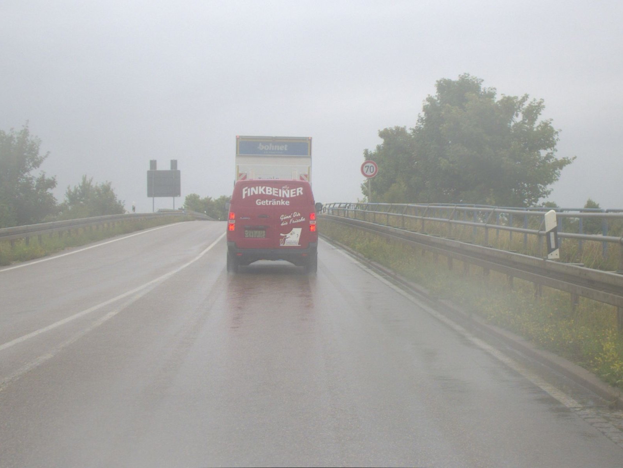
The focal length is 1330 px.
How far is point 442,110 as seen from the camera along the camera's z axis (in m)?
64.2

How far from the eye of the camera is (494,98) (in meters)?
63.6

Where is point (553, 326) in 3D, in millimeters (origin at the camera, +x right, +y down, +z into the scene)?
(2649, 1001, 14645)

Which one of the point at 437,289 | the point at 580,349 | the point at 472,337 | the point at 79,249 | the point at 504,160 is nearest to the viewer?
the point at 580,349

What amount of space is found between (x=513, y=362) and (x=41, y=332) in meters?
5.54

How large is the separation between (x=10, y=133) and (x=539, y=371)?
156 feet

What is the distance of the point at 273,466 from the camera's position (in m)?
7.68

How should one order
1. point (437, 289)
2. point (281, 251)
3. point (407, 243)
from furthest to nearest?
point (407, 243) > point (281, 251) > point (437, 289)

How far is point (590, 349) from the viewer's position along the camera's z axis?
1238 centimetres

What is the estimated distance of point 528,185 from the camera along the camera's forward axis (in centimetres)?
5405

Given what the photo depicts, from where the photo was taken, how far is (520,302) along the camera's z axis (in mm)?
16207

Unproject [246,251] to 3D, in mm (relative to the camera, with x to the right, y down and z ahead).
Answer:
(-1265, 341, 26054)

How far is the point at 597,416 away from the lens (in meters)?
9.45

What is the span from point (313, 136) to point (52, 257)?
13.6 meters

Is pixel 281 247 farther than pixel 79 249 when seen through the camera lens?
No

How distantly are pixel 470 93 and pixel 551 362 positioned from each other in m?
52.0

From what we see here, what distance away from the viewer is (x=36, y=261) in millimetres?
31701

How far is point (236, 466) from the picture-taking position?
776 centimetres

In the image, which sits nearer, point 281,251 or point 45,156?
point 281,251

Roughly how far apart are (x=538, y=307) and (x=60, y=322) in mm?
5787

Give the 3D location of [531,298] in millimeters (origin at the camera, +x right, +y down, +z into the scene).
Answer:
(2654, 774, 16105)

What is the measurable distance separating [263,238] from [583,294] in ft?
41.8

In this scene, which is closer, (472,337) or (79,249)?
(472,337)
